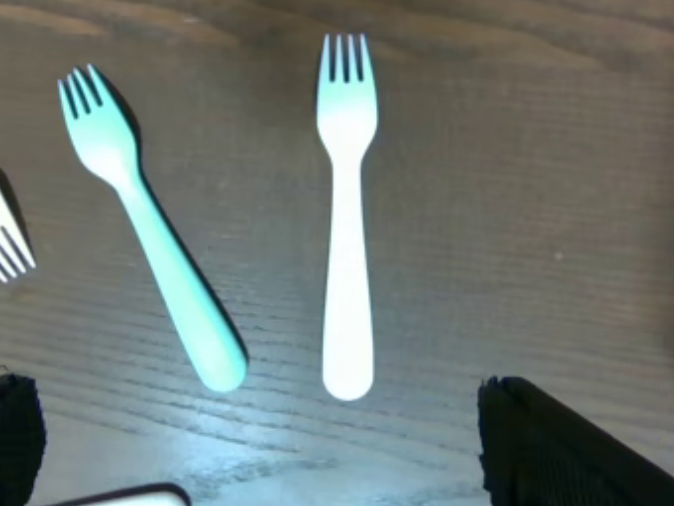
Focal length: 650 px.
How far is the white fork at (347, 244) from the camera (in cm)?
28.7
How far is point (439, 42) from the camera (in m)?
0.286
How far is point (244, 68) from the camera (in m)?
0.291
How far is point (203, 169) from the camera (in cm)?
29.2
